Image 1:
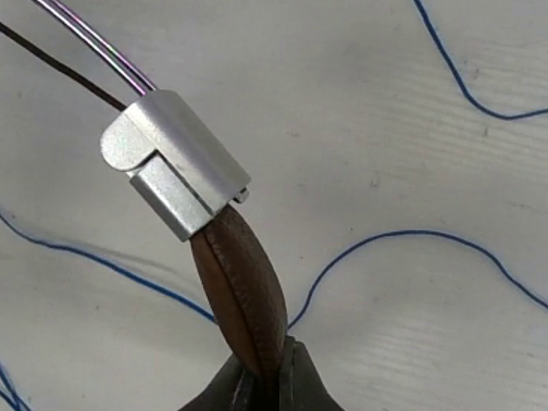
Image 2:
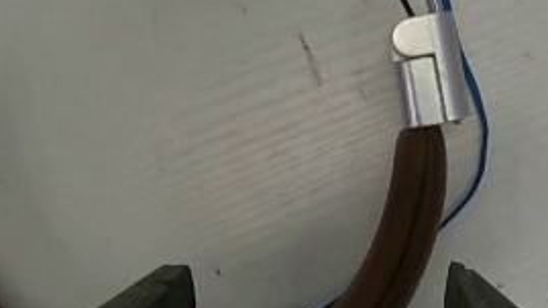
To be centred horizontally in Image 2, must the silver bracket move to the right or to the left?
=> left
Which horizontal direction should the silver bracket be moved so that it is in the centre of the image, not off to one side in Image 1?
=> right
